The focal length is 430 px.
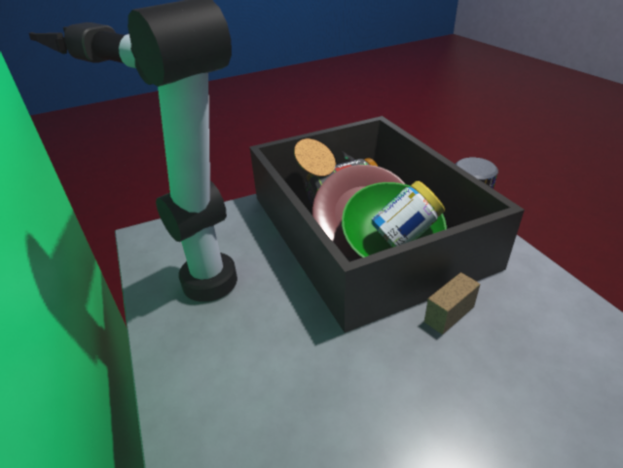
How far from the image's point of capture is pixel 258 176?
0.850 m

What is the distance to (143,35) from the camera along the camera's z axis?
40.4 cm

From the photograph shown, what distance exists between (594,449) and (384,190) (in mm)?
469

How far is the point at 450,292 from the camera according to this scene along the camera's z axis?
0.614 m

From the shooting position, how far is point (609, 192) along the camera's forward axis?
7.139 feet

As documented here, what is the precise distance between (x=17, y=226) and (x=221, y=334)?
11.51 inches

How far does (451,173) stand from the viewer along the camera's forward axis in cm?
75.6

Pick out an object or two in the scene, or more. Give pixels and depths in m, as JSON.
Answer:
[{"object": "coaster", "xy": [314, 157], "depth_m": 0.827}, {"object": "jar", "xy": [408, 214], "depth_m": 0.670}, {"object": "box", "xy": [451, 302], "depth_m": 0.599}]

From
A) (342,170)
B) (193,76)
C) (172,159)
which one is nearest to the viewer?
(193,76)

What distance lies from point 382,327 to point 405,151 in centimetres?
39.0

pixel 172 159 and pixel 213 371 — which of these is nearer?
pixel 172 159

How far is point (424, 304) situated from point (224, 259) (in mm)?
327

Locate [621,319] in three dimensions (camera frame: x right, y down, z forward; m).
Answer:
(0.447, 0.123, 0.627)

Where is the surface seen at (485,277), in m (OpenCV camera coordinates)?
(0.282, 0.070, 0.705)

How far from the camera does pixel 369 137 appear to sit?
939mm

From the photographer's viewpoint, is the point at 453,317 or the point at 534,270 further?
the point at 534,270

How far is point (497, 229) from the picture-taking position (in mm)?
645

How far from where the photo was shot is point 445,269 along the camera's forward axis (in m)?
0.645
